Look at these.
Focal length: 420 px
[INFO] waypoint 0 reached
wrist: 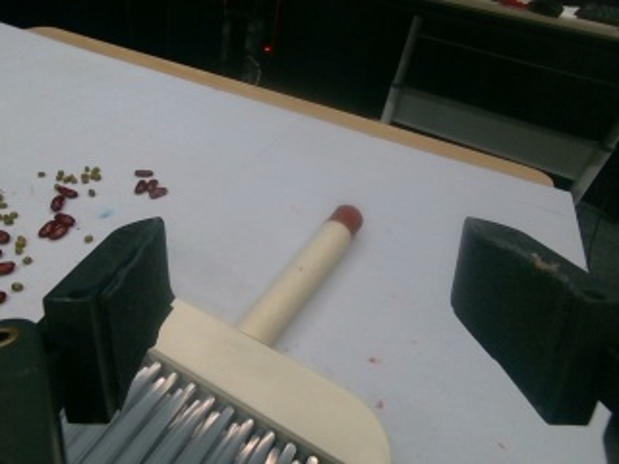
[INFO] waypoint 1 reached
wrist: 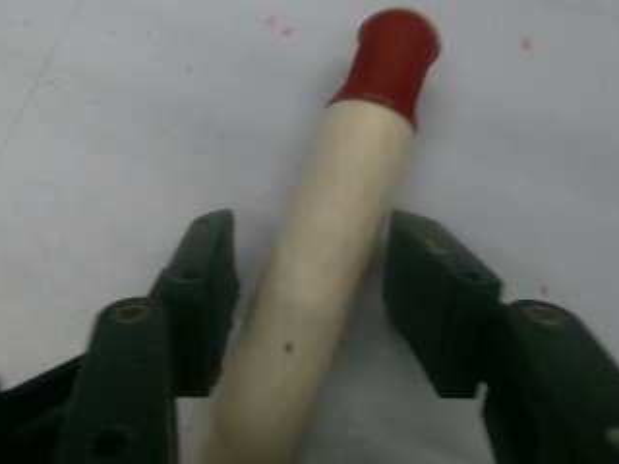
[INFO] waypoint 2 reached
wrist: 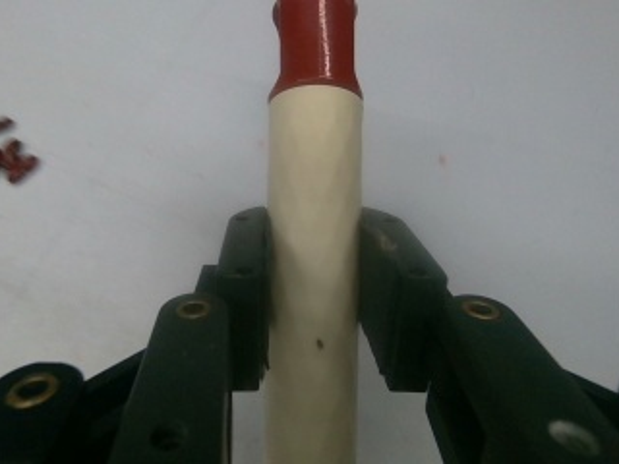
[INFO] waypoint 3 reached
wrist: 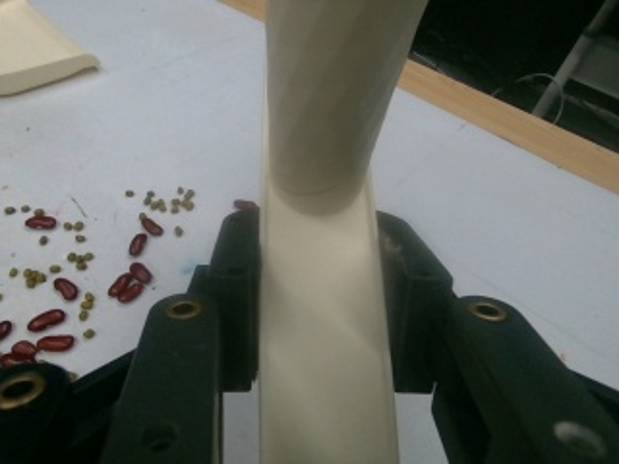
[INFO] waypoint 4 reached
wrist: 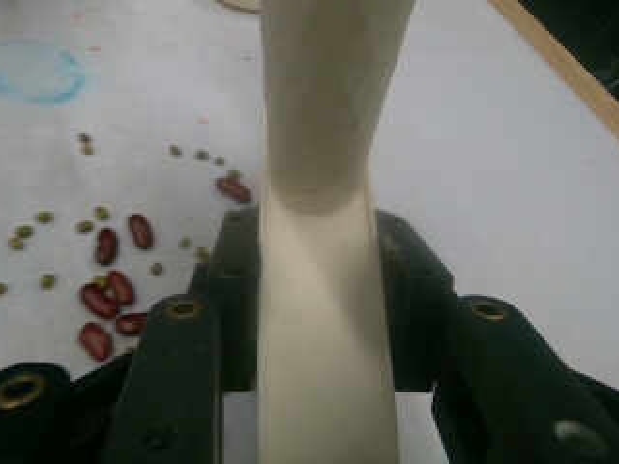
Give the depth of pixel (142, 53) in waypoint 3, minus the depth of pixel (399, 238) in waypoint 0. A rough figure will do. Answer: 0.06 m
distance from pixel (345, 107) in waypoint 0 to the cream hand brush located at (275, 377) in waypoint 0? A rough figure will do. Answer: About 1.81 m
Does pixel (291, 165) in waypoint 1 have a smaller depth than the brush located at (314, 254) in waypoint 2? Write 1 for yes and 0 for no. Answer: 0
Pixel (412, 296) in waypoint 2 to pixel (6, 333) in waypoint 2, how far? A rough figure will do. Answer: About 0.14 m
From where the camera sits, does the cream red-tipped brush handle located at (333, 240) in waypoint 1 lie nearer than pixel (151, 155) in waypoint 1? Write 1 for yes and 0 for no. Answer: 1
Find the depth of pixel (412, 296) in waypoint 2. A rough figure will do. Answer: About 0.08 m
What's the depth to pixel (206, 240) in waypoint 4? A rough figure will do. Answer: About 0.17 m
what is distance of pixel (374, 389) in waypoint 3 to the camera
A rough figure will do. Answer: About 0.08 m
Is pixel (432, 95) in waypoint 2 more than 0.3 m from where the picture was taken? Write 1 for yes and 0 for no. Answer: 0
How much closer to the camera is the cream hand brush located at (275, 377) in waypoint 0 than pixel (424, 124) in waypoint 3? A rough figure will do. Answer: 0.18 m
